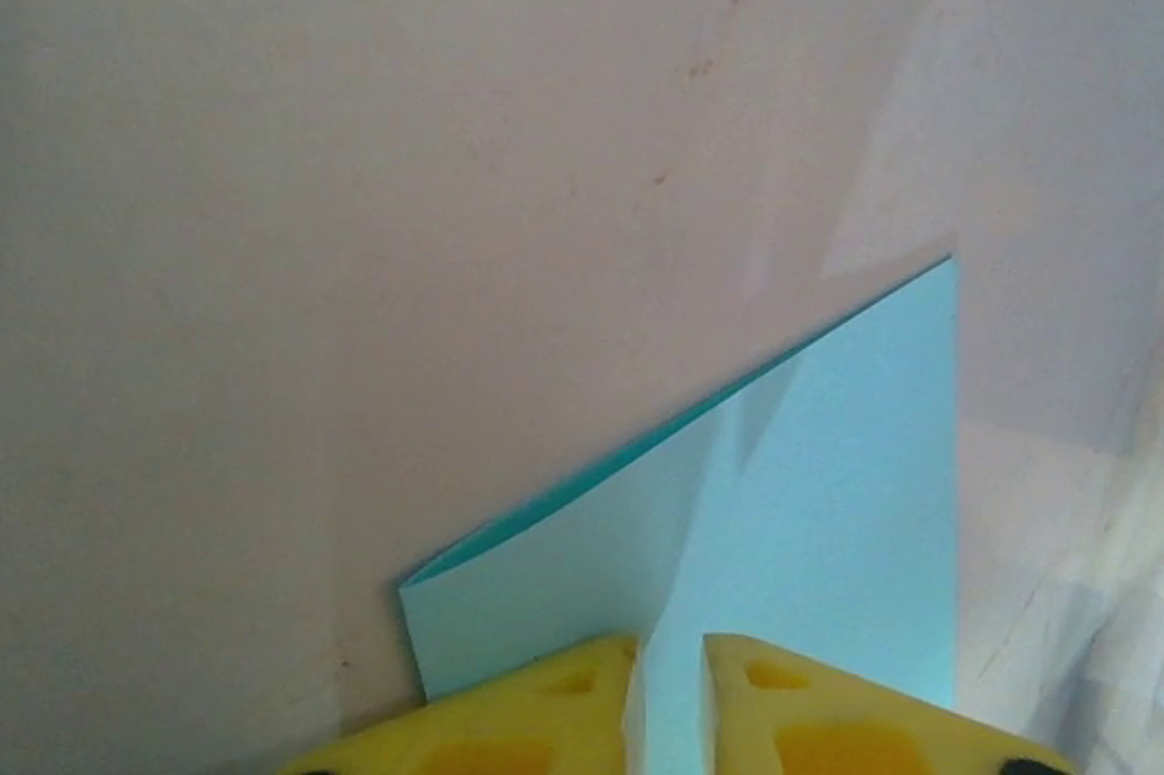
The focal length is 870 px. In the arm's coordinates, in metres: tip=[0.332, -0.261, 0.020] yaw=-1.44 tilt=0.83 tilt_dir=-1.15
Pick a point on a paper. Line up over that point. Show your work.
Paper: pixel (780, 517)
Going straight down, the gripper lands at: (638, 661)
Gap right in the picture ≈ 0.025 m
Gap up in the picture ≈ 0.009 m
Picture right, in the arm's axes = (cos(yaw), sin(yaw)) = (cos(-1.44), sin(-1.44)) = (0.130, -0.991)
Picture up, in the arm's axes = (-sin(yaw), cos(yaw)) = (0.991, 0.130)
Move = gap right * picture right + gap up * picture up = 0.025 * (0.130, -0.991) + 0.009 * (0.991, 0.130) = (0.012, -0.024) m
Target = tip + move = (0.332, -0.261) + (0.012, -0.024) = (0.344, -0.285) m
Length of the move = sqrt(0.012^2 + (-0.024)^2) = 0.027 m
Already lined up (within 0.02 m)? 0.027 >= 0.02, so no
